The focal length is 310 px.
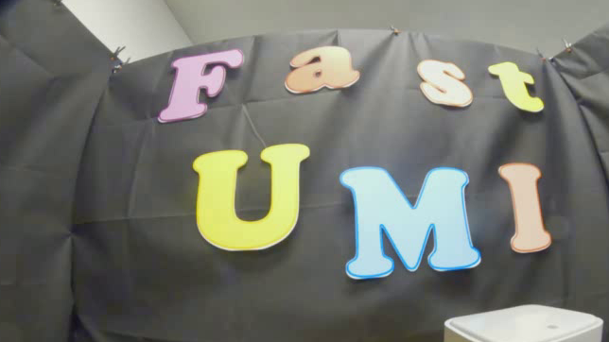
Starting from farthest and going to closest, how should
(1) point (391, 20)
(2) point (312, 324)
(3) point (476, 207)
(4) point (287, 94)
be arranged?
(1) point (391, 20), (4) point (287, 94), (3) point (476, 207), (2) point (312, 324)

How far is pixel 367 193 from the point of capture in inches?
32.95

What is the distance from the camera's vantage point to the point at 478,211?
809 millimetres

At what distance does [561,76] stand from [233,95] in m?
1.519

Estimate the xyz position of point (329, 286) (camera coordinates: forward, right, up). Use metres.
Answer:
(0.727, 0.061, -0.338)

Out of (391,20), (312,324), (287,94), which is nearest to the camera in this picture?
(312,324)

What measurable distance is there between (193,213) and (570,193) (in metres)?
1.330

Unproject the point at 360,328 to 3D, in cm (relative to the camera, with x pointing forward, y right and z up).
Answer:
(66.9, 13.9, -45.7)

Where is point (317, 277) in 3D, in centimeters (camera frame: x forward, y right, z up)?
(74.1, 2.9, -31.2)

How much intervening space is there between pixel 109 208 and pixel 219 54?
2.686ft

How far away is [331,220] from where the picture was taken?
2.658 ft

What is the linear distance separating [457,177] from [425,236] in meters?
0.246

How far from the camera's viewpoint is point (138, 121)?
104.1cm

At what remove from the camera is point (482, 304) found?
674 mm

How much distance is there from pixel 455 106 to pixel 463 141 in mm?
176

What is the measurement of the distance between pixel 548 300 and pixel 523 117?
0.802 meters

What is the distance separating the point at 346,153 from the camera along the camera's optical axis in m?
0.921

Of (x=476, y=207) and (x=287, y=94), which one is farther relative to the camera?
(x=287, y=94)

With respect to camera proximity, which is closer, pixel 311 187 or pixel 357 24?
pixel 311 187

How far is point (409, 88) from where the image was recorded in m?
1.045

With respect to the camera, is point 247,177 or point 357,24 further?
point 357,24

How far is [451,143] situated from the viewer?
0.926 meters

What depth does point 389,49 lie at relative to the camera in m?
1.155
